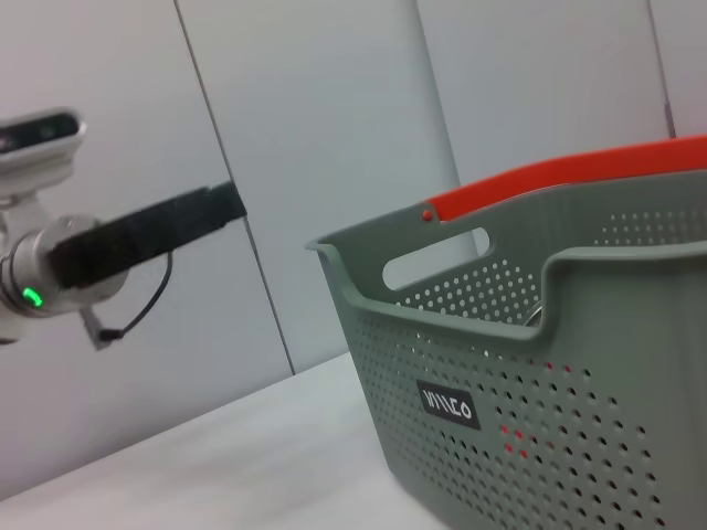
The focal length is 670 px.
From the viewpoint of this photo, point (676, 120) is 54.7 cm away.
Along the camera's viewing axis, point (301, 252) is 86.5 cm out.
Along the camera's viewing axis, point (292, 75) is 83.5 cm out.
